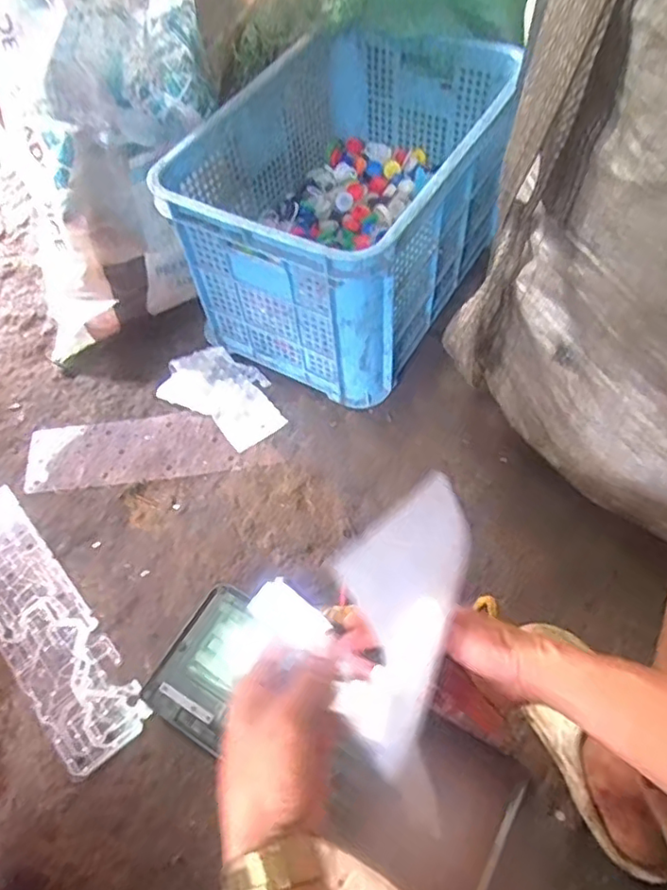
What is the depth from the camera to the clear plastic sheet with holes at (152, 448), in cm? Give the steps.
Edge pixels: (24, 475), (271, 443)
Physical size parallel to the image plane ≈ 38.5 cm
Apparent size = √((271 - 24)² + (475 - 443)²) = 249 px
Focal length ≈ 610 px
Distance from the camera = focal length · physical size / apparent size = 610 · 38.5 / 249 = 94.3 cm
